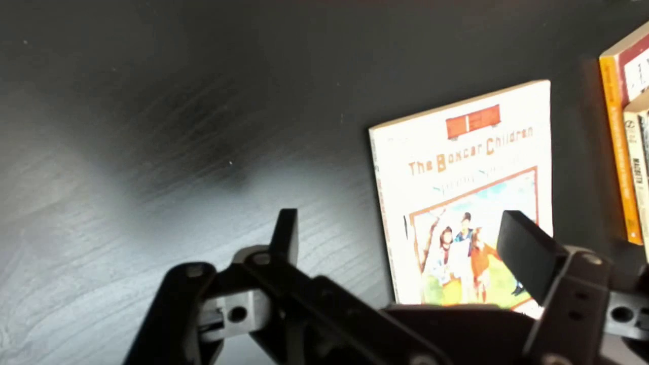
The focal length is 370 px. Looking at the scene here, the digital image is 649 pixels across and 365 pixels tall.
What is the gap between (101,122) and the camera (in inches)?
6.45

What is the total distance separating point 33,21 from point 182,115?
6.5 cm

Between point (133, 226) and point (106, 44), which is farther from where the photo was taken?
point (133, 226)

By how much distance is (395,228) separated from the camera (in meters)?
0.237

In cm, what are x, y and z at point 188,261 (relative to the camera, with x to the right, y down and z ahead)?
(-7.2, 4.0, 19.2)

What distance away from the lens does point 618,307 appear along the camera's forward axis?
0.369 ft

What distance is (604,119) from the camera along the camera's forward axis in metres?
0.297

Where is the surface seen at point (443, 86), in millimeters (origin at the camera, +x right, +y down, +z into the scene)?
(72, -60, 230)

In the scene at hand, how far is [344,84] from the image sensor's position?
204mm

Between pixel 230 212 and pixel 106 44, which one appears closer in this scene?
pixel 106 44

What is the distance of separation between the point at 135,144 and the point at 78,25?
0.052 metres

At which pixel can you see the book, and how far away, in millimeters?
(456, 146), 241 millimeters

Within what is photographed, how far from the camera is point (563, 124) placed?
27.9 centimetres

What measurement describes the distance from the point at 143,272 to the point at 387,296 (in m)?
0.150

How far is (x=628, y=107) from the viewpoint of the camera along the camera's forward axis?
28.0 centimetres

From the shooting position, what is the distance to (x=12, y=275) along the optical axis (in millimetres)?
164

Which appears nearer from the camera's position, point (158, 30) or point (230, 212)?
point (158, 30)

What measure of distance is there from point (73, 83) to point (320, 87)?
112mm
